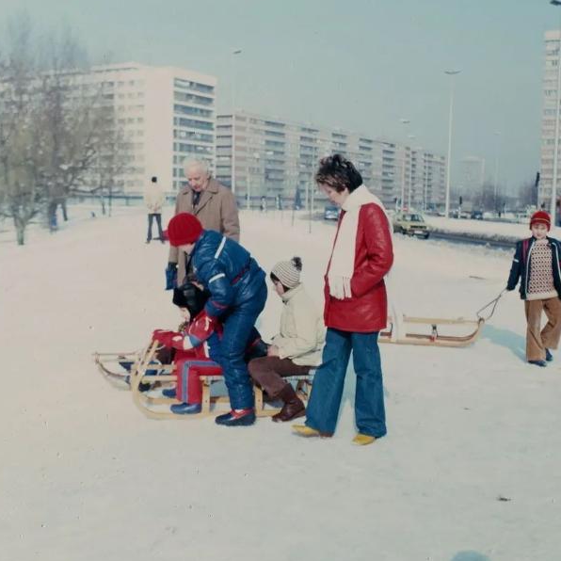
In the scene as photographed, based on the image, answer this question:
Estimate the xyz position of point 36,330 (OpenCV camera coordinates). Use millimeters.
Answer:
(-2910, 600, 9298)

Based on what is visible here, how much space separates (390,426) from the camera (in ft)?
18.4

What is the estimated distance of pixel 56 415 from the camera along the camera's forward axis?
577 cm

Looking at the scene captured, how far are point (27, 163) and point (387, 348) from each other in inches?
963

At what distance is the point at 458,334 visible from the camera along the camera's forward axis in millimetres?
10017

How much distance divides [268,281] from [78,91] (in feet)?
89.8

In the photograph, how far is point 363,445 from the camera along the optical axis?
16.7 ft

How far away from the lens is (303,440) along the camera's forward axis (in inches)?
205

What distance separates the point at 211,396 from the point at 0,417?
1534mm

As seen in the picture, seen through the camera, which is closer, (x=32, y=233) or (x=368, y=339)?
(x=368, y=339)

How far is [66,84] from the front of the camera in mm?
35696

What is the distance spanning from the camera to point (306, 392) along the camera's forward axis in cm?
607

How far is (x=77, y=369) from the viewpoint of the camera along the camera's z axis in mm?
7300

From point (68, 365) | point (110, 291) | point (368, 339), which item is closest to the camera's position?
point (368, 339)

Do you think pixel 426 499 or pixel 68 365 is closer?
pixel 426 499

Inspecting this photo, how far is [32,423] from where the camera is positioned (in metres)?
5.54

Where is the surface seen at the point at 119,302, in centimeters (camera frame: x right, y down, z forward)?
(-240, 33, 1162)

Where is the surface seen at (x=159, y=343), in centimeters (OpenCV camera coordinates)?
(-99, 51, 637)

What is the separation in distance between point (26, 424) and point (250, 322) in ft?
5.70

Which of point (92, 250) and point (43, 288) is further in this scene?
point (92, 250)

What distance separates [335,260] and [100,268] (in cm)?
1119

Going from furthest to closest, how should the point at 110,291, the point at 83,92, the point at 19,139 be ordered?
1. the point at 83,92
2. the point at 19,139
3. the point at 110,291

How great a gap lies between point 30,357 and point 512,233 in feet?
116
